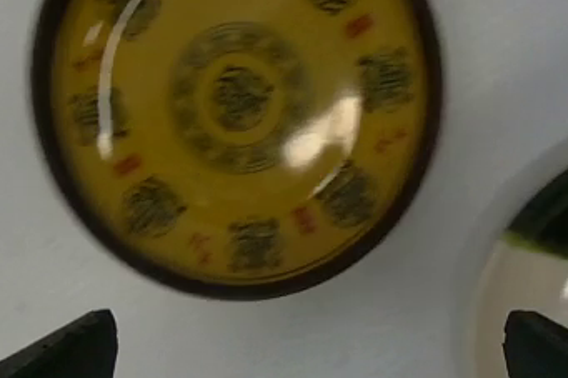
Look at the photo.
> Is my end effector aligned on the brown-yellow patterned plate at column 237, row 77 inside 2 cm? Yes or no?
no
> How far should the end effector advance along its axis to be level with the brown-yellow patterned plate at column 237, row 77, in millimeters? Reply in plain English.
Moving straight along its axis, the tool tip reaches the level of the brown-yellow patterned plate at column 237, row 77 after 124 mm.
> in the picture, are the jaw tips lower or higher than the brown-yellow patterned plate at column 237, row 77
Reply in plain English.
The jaw tips are lower in the picture.
